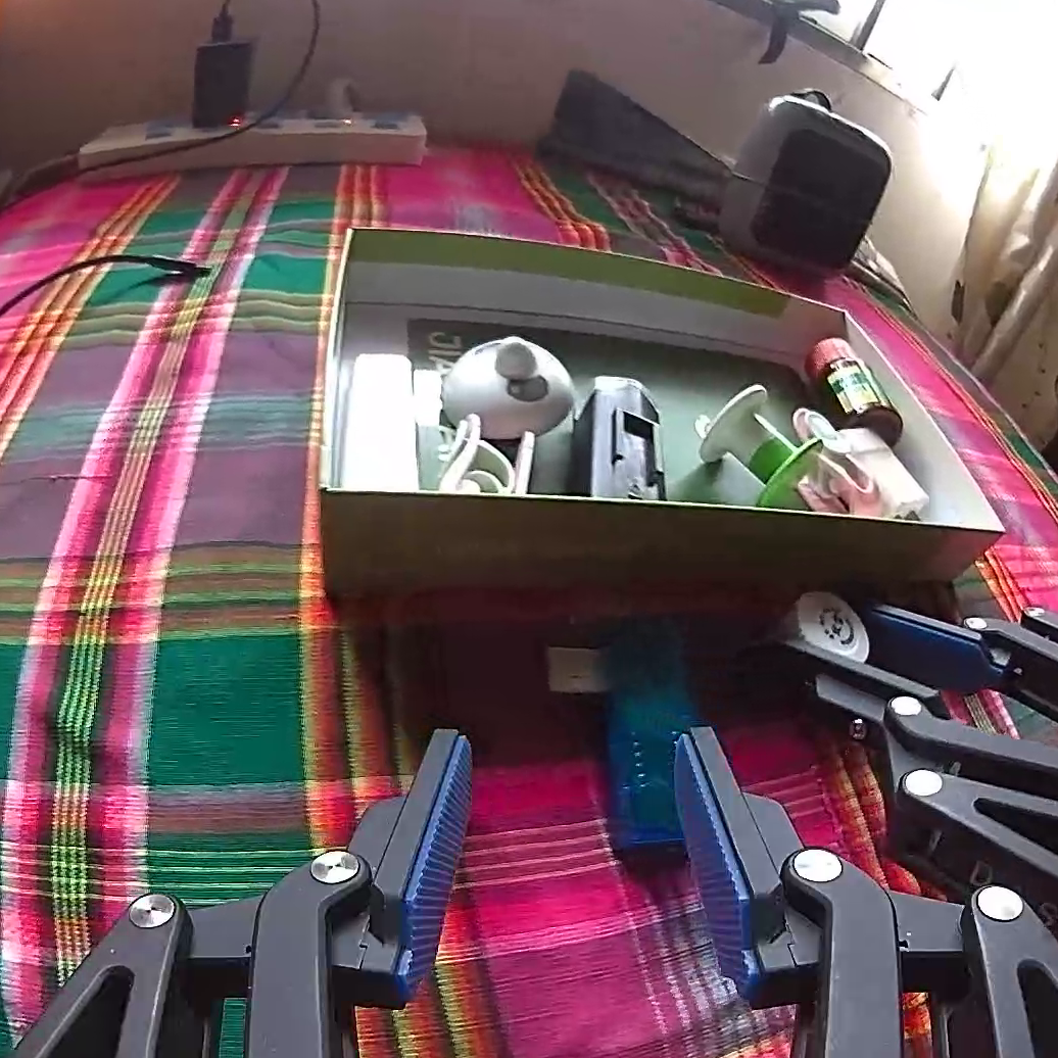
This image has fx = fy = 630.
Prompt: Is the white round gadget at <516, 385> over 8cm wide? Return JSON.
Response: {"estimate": false}

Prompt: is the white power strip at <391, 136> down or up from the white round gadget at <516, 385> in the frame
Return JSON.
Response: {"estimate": "up"}

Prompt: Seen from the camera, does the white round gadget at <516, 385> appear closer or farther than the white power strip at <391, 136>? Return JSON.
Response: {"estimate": "closer"}

